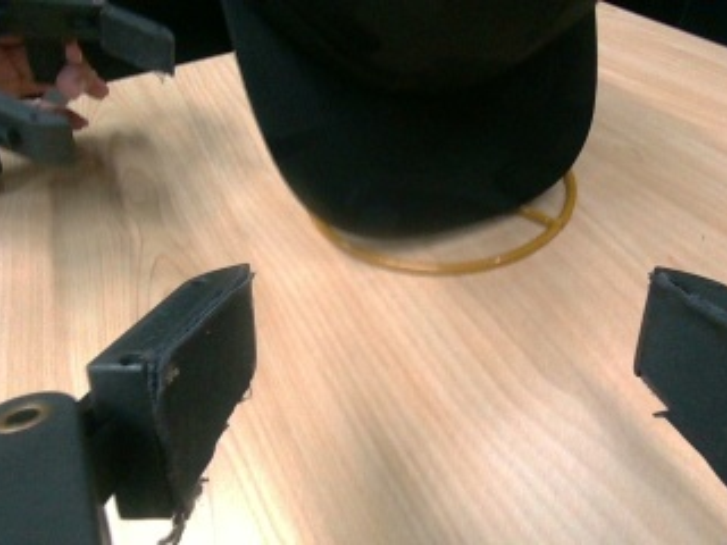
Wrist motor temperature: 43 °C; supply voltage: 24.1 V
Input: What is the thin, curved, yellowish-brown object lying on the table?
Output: It looks like a ring-shaped stand or hoop with a bar joined to its rim.
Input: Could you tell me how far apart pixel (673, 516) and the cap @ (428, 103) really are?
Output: about 185 millimeters
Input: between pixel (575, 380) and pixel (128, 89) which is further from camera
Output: pixel (128, 89)
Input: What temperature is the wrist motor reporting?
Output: The wrist motor is reporting 43 °C.
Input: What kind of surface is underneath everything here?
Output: A light wood-grain tabletop.
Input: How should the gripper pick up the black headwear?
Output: Pinch the brim gently.
